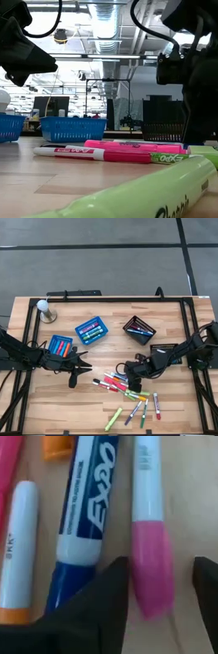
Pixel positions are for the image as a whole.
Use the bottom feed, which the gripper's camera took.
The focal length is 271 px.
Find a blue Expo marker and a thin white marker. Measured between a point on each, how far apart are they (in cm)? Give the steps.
Blue Expo marker: pixel (87, 477), depth ≈ 9.8 cm
Thin white marker: pixel (148, 511), depth ≈ 10.1 cm
Gap across the image ≈ 2.5 cm
Depth gap = 10.1 − 9.8 = 0.3 cm
Straight-line distance = √(gap across the image² + depth gap²) = √(2.5² + 0.3²) = 2.5 cm
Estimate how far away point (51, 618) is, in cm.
6.1
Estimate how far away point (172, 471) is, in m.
0.113
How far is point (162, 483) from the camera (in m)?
0.113
